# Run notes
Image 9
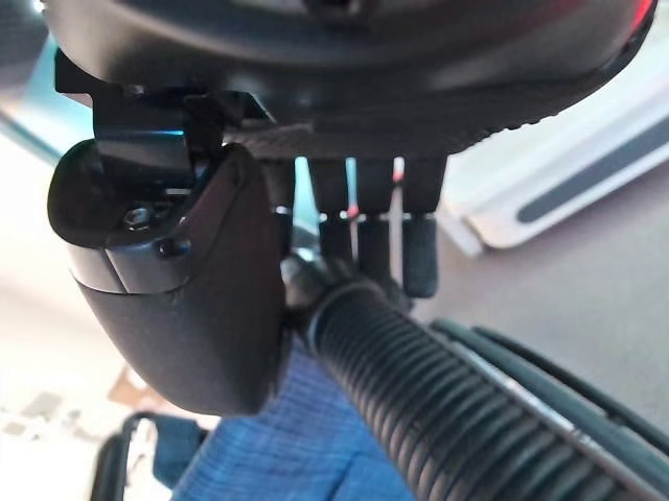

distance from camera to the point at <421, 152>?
3.2 inches
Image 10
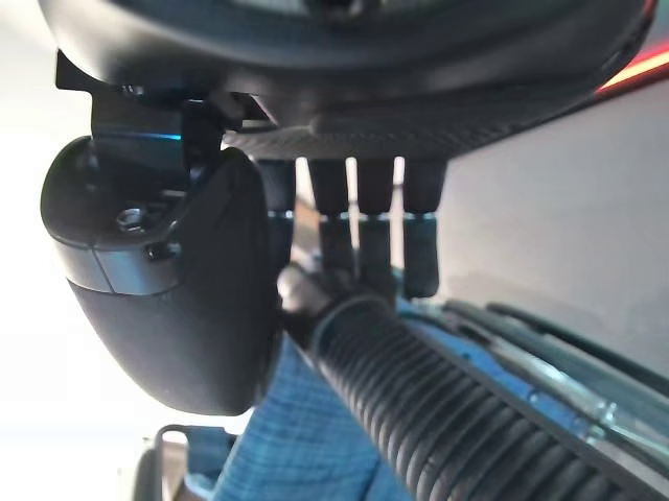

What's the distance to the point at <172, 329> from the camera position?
2.4 inches
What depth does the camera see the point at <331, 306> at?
3.2 inches
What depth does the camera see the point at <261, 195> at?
2.8 inches
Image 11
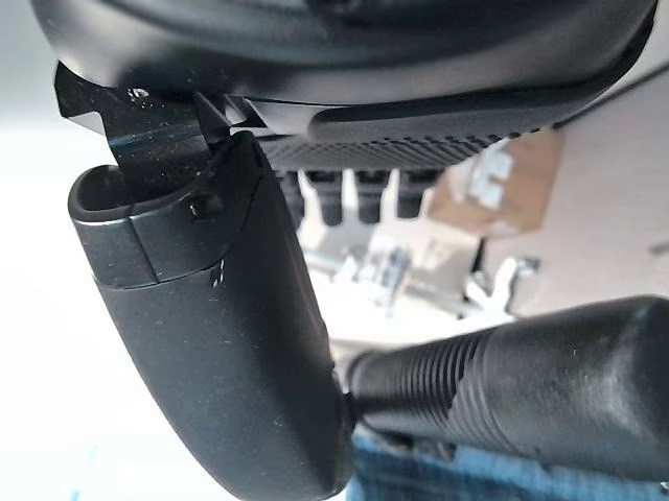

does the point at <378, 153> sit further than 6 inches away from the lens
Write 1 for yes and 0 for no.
0
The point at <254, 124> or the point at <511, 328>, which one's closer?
the point at <254, 124>
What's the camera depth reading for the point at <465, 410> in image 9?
2.2 inches
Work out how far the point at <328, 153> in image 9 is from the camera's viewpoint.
3.1 inches
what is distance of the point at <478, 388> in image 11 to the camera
3.8 inches
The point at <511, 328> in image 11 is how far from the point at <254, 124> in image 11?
3.6 inches
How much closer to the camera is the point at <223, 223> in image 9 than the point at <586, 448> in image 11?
1.2 inches
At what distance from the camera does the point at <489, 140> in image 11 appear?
2.8 inches
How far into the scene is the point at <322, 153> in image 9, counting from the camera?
3.1 inches
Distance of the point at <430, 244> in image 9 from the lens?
5.3 inches
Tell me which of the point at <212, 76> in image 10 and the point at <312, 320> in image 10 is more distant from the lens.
the point at <312, 320> in image 10
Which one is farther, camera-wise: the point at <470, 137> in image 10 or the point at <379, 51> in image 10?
the point at <470, 137> in image 10
